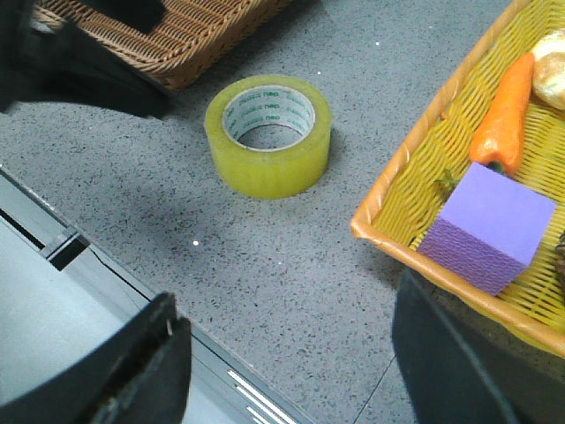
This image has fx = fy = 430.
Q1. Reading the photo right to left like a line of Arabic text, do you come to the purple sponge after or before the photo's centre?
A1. Before

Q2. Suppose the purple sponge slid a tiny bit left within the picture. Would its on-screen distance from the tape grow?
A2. No

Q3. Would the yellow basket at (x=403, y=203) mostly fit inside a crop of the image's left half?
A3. No

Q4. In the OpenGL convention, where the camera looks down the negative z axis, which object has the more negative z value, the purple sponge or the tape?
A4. The tape

